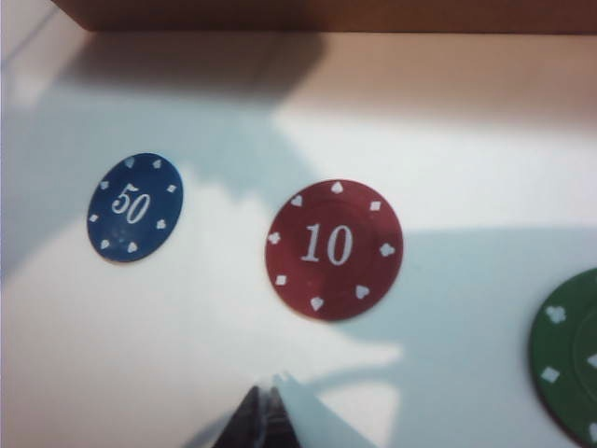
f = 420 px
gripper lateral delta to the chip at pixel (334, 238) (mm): right by 17
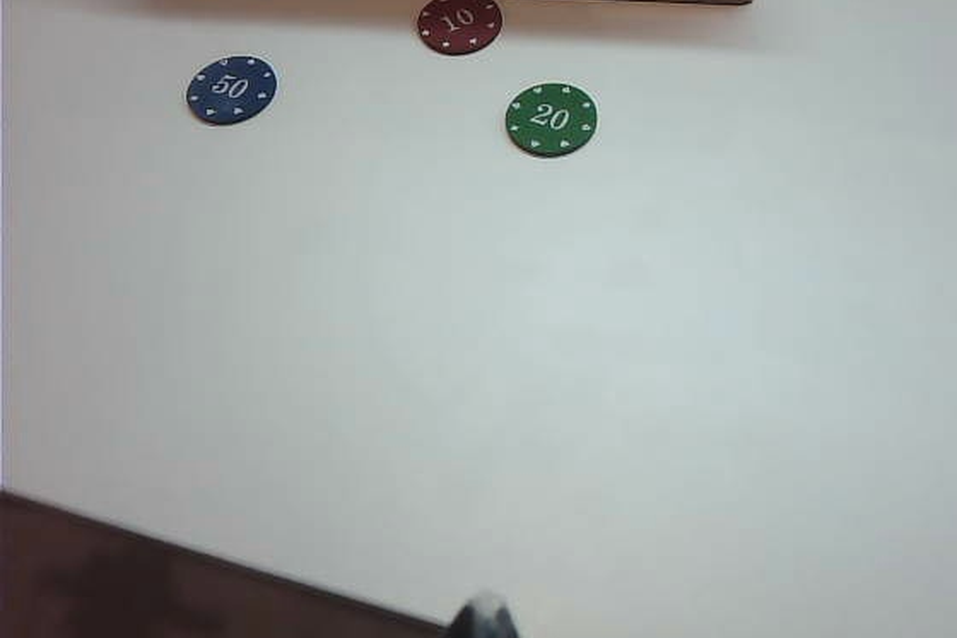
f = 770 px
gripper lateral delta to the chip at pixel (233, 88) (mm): left by 139
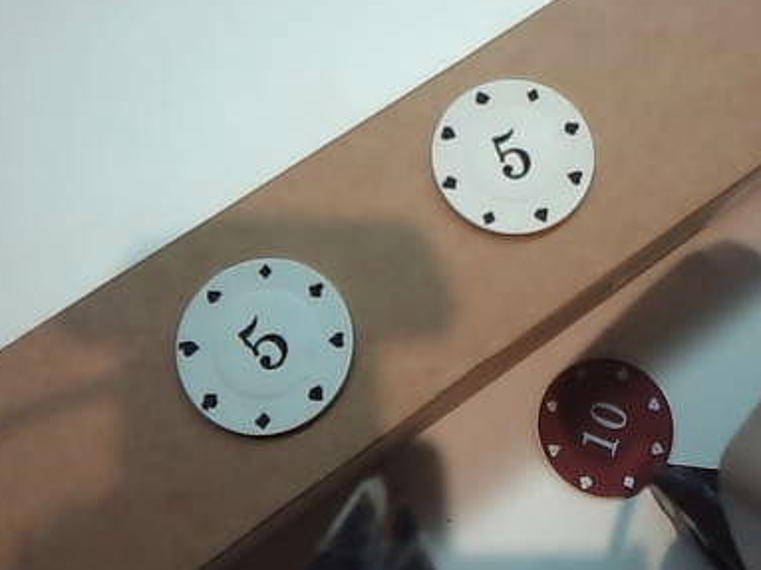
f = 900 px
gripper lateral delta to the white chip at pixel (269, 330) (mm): left by 35
